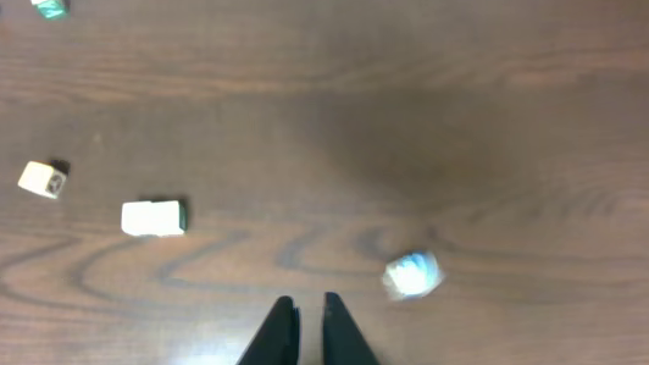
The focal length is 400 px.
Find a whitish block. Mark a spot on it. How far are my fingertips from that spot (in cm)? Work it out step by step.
Where the fingertips would meet: pixel (300, 328), depth ≈ 9.5 cm
Whitish block: pixel (151, 219), depth ≈ 43.0 cm
Ahead = object depth − fingertip depth = 43.0 − 9.5 = 33.5 cm
Right of the fingertips ≈ -16.2 cm
Down from the fingertips ≈ 0.5 cm
Straight-line distance = √(ahead² + right² + down²) = √(33.5² + (-16.2)² + 0.5²) = 37.2 cm
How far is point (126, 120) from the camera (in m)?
0.50
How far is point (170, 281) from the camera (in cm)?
43.9
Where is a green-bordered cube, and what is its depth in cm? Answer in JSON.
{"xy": [49, 3], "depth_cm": 52.8}
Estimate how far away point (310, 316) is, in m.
0.43
